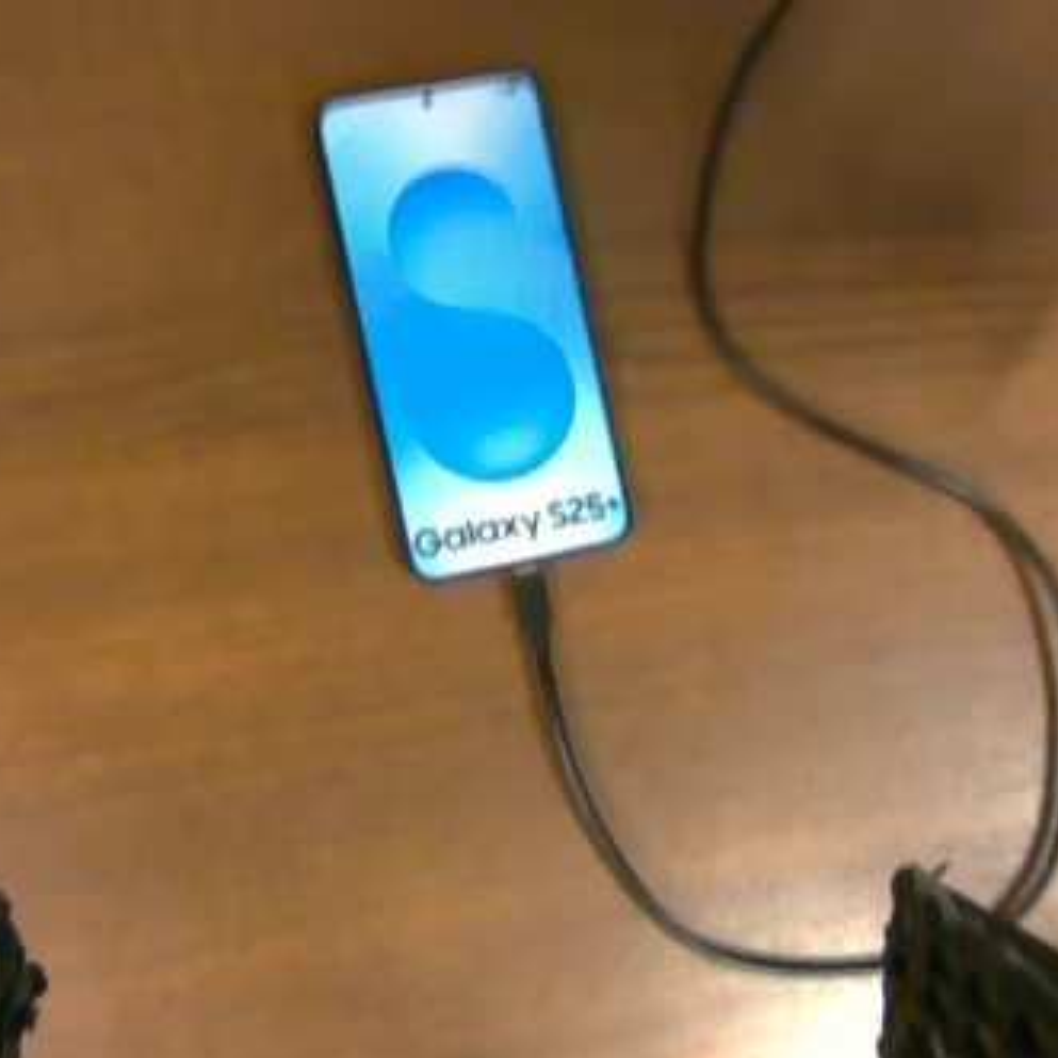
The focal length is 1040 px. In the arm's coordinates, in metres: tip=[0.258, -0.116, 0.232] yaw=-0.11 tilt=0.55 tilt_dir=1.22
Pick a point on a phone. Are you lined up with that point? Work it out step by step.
Phone: pixel (449, 212)
Where the gripper would land: (347, 735)
Offset right in the image ≈ 0.030 m
Offset up in the image ≈ 0.173 m
Image right, in the arm's axes = (cos(yaw), sin(yaw)) = (cos(-0.11), sin(-0.11)) = (0.994, -0.110)
Image up, in the arm's axes = (-sin(yaw), cos(yaw)) = (0.110, 0.994)
Move = offset right · image right + offset up · image up = 0.030 · (0.994, -0.110) + 0.173 · (0.110, 0.994) = (0.049, 0.169) m
Goal = tip + move = (0.258, -0.116) + (0.049, 0.169) = (0.307, 0.053) m
Distance to move = √(0.049² + 0.169²) = 0.176 m
Lined up (within 0.02 m)? 0.176 ≥ 0.02, so no
